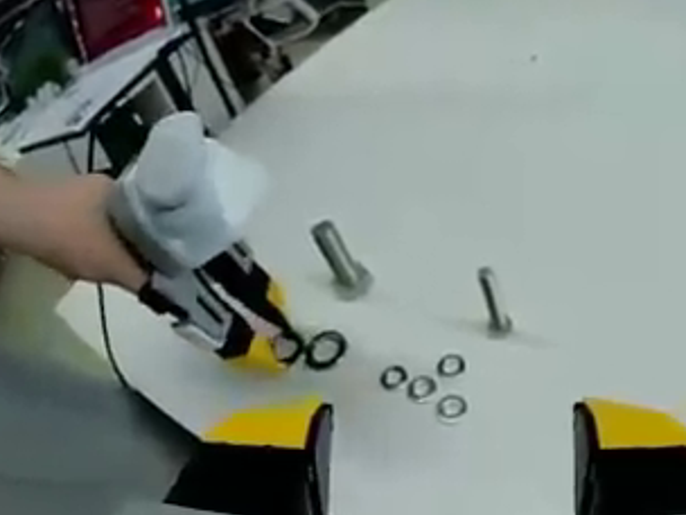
How far away does point (310, 118) sit from the point where this was shot? Answer: roughly 687 mm
How far into the scene is point (563, 391), counting from the camera? Answer: roughly 260 mm
Distance between point (563, 391) and point (614, 396) please Answer: roughly 32 mm
For this image, is point (346, 493) less than 200 mm away from the camera? Answer: no
